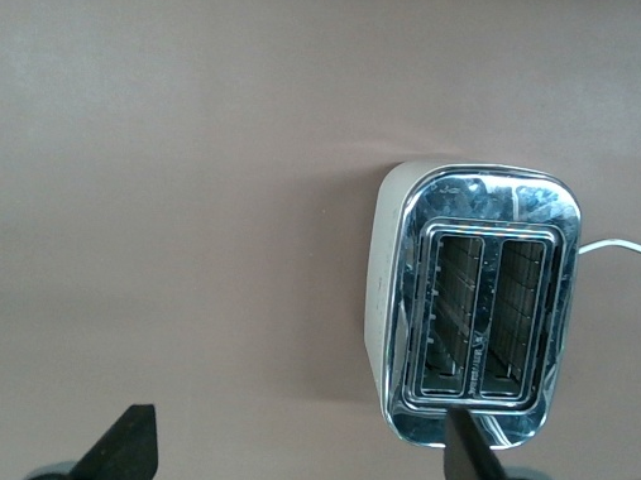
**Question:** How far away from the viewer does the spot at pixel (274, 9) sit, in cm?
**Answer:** 52.5 cm

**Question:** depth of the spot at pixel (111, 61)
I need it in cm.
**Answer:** 53.2 cm

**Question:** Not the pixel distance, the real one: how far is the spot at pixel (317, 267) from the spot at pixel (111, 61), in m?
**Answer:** 0.320 m

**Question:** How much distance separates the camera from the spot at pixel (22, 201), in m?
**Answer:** 0.559 m

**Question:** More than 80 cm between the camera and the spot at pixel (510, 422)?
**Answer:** no

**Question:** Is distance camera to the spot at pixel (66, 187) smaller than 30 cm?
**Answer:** no

